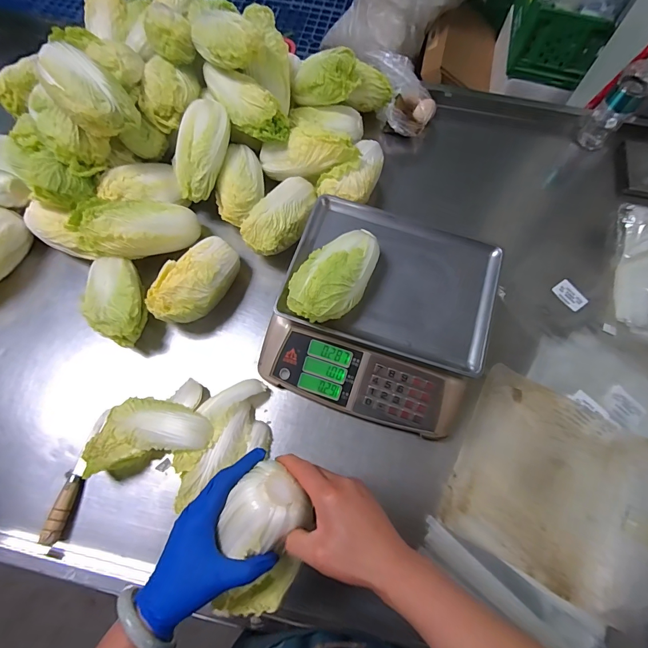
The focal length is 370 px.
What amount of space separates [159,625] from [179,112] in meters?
0.730

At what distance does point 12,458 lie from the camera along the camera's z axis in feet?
1.949

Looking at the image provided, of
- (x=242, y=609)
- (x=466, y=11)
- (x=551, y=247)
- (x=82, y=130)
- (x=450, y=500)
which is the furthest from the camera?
(x=466, y=11)

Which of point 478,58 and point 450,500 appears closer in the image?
point 450,500

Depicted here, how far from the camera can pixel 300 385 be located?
598 mm

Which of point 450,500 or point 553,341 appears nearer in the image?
point 450,500

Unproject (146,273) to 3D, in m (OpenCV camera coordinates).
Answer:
(-0.312, -0.091, 0.664)

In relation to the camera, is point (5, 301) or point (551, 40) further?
point (551, 40)

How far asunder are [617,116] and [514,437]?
68.0 centimetres

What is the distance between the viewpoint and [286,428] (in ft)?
2.016

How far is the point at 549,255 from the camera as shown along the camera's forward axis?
3.139 feet

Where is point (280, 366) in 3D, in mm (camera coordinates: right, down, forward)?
(-68, 67, 596)

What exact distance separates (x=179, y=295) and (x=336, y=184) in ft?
1.092

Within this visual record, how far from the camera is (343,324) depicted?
1.845 feet

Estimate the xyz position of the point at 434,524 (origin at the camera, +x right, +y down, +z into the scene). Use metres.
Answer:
(0.163, 0.293, 0.551)

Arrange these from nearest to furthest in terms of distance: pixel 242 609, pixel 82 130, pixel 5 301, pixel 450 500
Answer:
pixel 242 609
pixel 450 500
pixel 82 130
pixel 5 301

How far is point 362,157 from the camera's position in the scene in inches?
26.51

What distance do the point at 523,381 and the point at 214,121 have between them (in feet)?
2.257

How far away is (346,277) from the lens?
0.512 metres

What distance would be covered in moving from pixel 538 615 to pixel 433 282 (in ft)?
1.557

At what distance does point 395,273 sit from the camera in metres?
0.598

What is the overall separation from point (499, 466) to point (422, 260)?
1.125 feet

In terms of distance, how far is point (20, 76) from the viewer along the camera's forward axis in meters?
0.758
